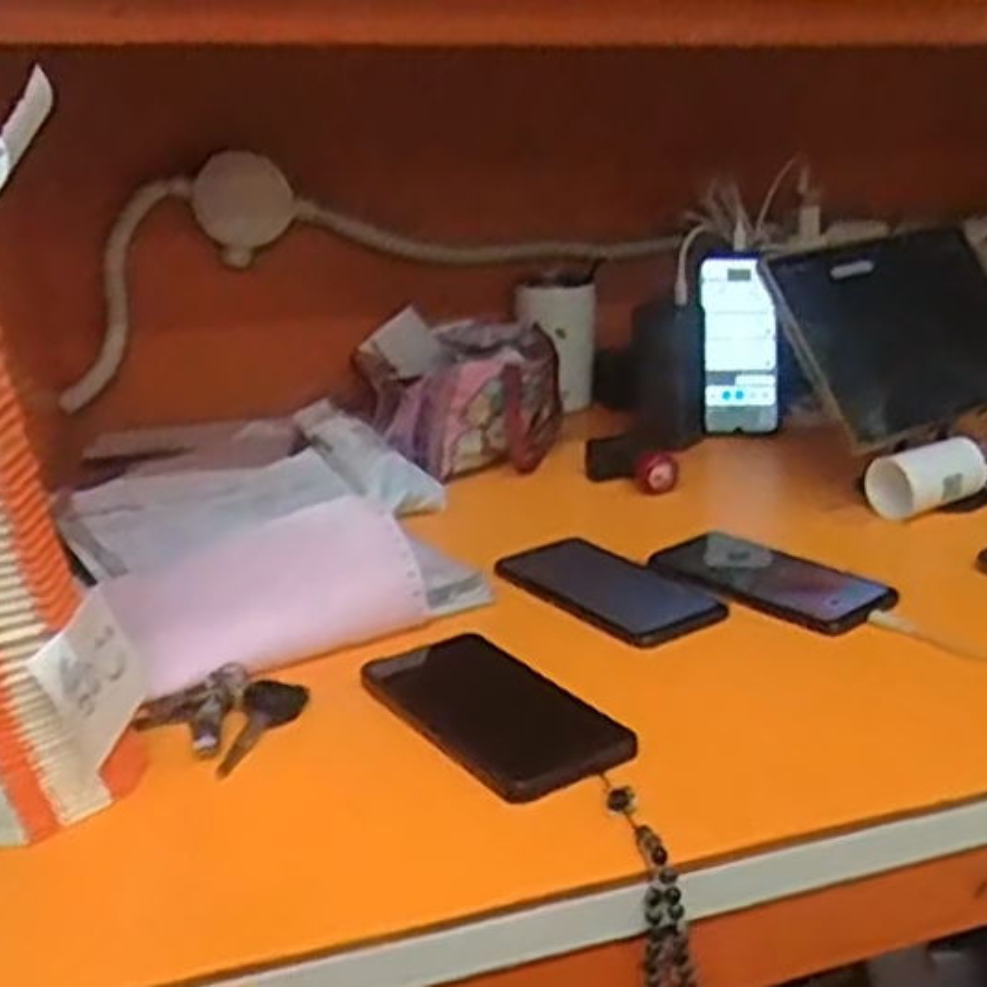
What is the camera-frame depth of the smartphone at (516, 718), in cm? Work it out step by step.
Edge pixels: (361, 671), (637, 753)
True size across the line of sight ≈ 15.4 cm
Apparent size = √((637 - 361)² + (753 - 671)²) = 288 px
Focal length ≈ 1230 px
Depth = focal length × true size / apparent size = 1230 × 15.4 / 288 = 65.8 cm
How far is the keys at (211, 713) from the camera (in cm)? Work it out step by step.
Edge pixels: (133, 723), (309, 691)
True size across the line of sight ≈ 9.4 cm
Apparent size = √((309 - 133)² + (723 - 691)²) = 179 px
Depth = focal length × true size / apparent size = 1230 × 9.4 / 179 = 64.6 cm
